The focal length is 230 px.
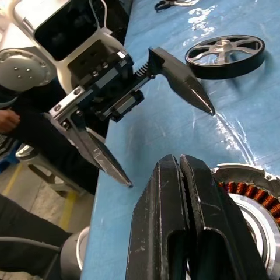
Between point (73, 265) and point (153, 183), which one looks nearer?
point (153, 183)

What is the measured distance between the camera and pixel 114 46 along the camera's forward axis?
0.630 feet

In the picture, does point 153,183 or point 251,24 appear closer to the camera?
point 153,183

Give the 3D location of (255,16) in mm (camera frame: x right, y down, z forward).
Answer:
(153, -163, 296)

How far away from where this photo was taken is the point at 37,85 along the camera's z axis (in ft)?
0.866

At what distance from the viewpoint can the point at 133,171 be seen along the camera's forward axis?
0.237 m

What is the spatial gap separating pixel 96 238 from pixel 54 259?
0.159 metres

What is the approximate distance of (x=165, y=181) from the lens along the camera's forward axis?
7.3 centimetres

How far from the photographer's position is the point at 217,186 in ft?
0.234

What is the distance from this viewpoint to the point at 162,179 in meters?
0.074

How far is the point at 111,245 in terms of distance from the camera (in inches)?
7.59

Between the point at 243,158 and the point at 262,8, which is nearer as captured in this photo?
the point at 243,158

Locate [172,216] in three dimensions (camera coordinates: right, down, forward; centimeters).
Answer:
(0.9, 2.0, 6.1)

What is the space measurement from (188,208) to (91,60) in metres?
0.157

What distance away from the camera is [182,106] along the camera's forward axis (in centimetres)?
26.1

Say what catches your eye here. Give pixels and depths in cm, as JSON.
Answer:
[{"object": "spoked rotor", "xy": [225, 55], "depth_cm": 24.0}]

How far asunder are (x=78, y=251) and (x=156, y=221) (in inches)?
10.42

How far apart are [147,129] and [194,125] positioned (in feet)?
0.199
